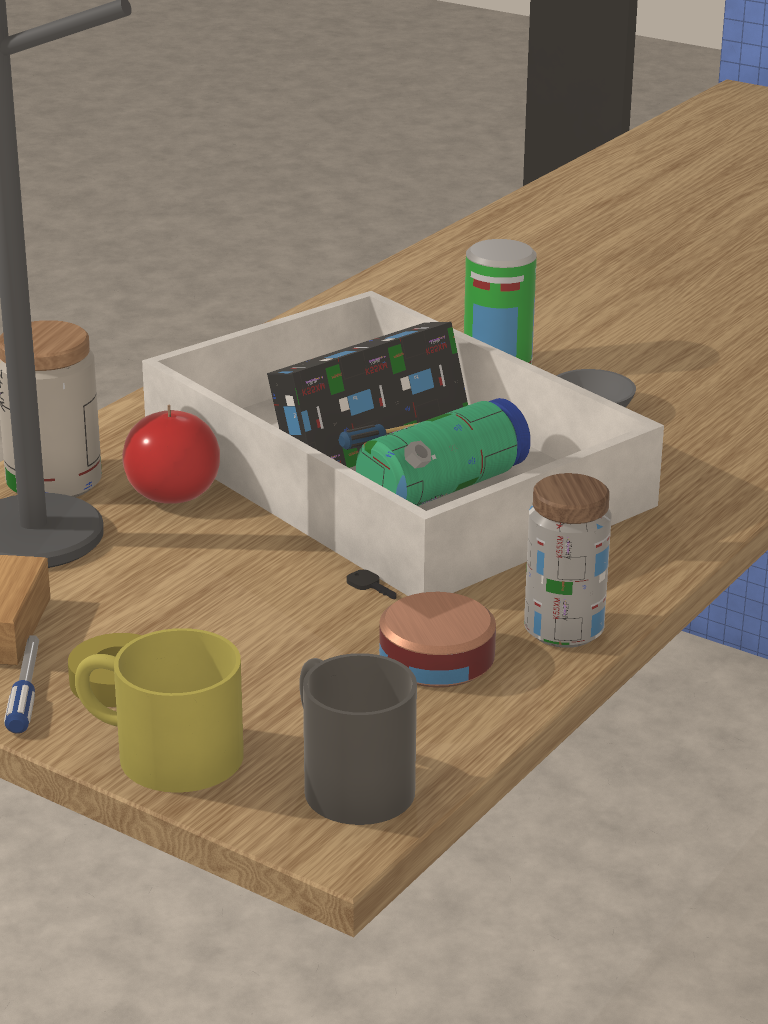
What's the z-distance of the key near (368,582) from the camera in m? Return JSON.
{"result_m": 1.62}
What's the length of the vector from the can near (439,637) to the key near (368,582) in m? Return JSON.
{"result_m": 0.15}
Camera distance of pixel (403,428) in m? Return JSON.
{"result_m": 1.75}
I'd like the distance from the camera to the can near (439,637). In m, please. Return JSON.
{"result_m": 1.48}
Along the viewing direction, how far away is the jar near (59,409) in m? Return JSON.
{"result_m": 1.70}
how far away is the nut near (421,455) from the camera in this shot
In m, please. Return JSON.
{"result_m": 1.69}
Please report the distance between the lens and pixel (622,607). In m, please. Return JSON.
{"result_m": 1.59}
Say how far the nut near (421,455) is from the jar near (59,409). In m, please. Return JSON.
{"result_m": 0.30}
